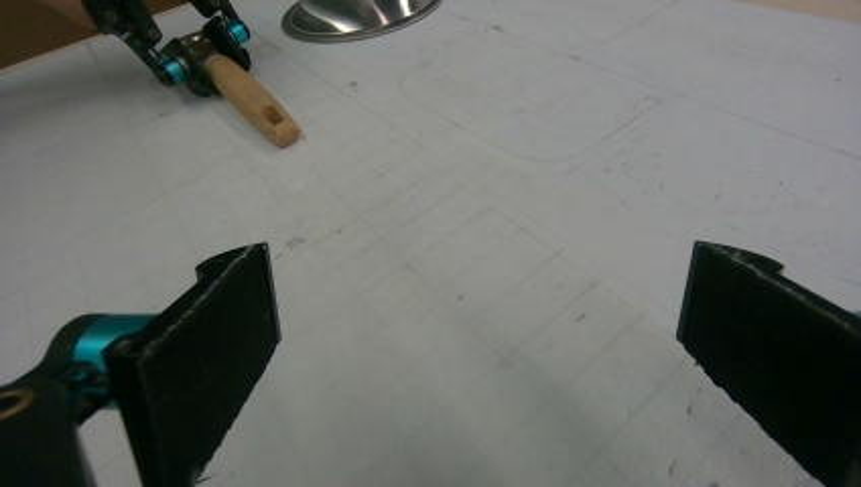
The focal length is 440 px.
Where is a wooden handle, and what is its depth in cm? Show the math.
Location: (240, 88)
Edges: (239, 111), (262, 88)
Span in pixels = √((262 − 239)² + (111 − 88)²) = 33 px
Real span ≈ 2.0 cm
Depth = focal length × real span / span in pixels = 440 × 2.0 / 33 = 26.7 cm
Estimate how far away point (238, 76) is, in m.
0.290
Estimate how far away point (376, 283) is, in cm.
18.1
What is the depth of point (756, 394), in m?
0.074
